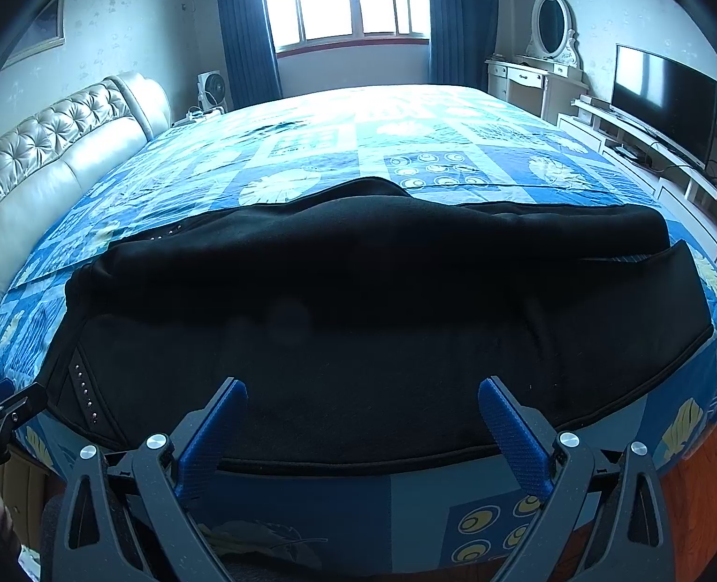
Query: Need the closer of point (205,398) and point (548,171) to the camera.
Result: point (205,398)
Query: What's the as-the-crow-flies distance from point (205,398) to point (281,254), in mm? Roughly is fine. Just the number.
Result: 118
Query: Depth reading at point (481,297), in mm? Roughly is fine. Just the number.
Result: 195
